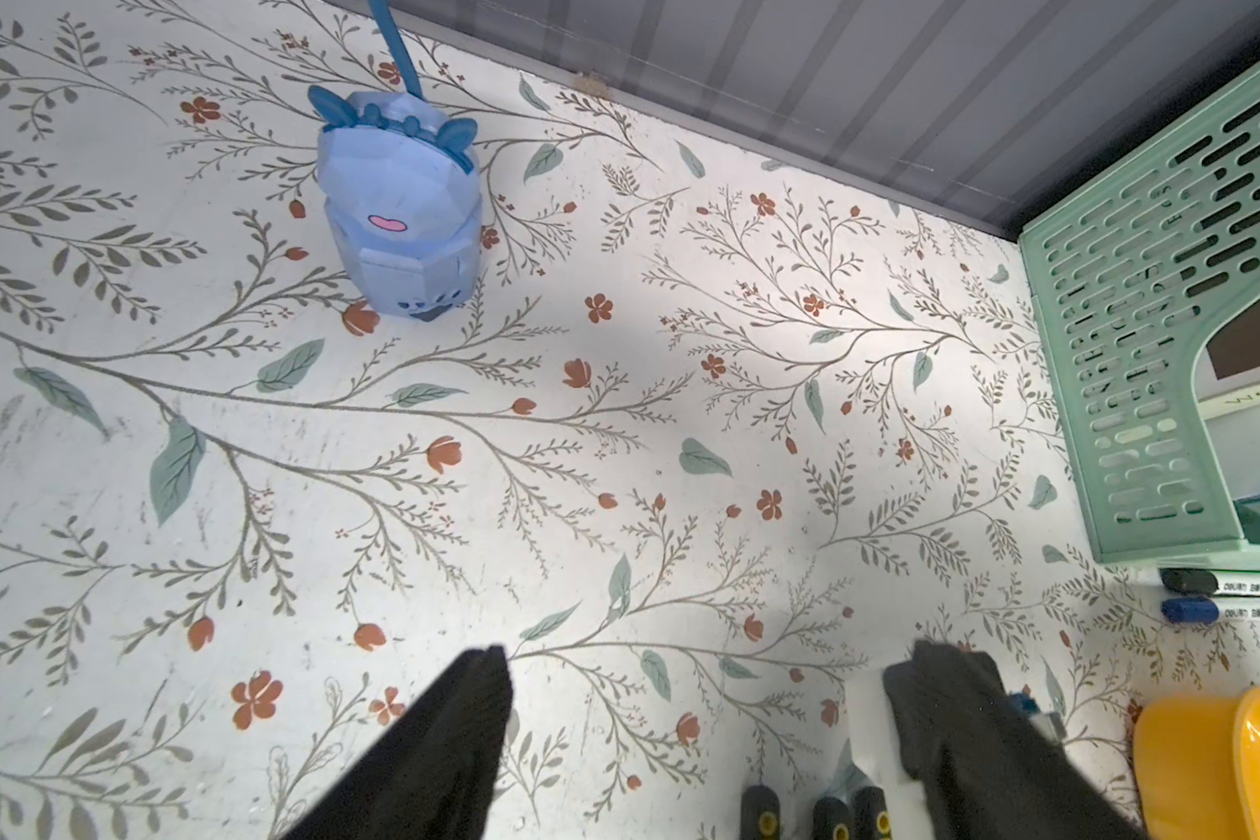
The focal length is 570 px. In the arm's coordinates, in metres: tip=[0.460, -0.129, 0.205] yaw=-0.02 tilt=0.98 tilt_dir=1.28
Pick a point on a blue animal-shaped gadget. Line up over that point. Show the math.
Blue animal-shaped gadget: at (396, 174)
Where the gripper would land: (549, 662)
Offset right in the image ~ -0.083 m
Offset up in the image ~ 0.147 m
Image right, in the arm's axes = (cos(yaw), sin(yaw)) = (cos(-0.02), sin(-0.02)) = (1.000, -0.020)
Image up, in the arm's axes = (-sin(yaw), cos(yaw)) = (0.020, 1.000)
Move = offset right * image right + offset up * image up = -0.083 * (1.000, -0.020) + 0.147 * (0.020, 1.000) = (-0.080, 0.149) m
Goal = tip + move = (0.460, -0.129) + (-0.080, 0.149) = (0.380, 0.020) m
Distance to move = sqrt((-0.080)**2 + 0.149**2) = 0.169 m
Lined up already (within 0.02 m)? 0.169 >= 0.02, so no
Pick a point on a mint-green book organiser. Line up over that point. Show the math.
Mint-green book organiser: at (1203, 219)
Where the gripper would land: (549, 662)
Offset right in the image ~ 0.358 m
Offset up in the image ~ 0.228 m
Image right, in the arm's axes = (cos(yaw), sin(yaw)) = (cos(-0.02), sin(-0.02)) = (1.000, -0.020)
Image up, in the arm's axes = (-sin(yaw), cos(yaw)) = (0.020, 1.000)
Move = offset right * image right + offset up * image up = 0.358 * (1.000, -0.020) + 0.228 * (0.020, 1.000) = (0.363, 0.221) m
Goal = tip + move = (0.460, -0.129) + (0.363, 0.221) = (0.823, 0.092) m
Distance to move = sqrt(0.363**2 + 0.221**2) = 0.425 m
Lined up already (within 0.02 m)? 0.425 >= 0.02, so no
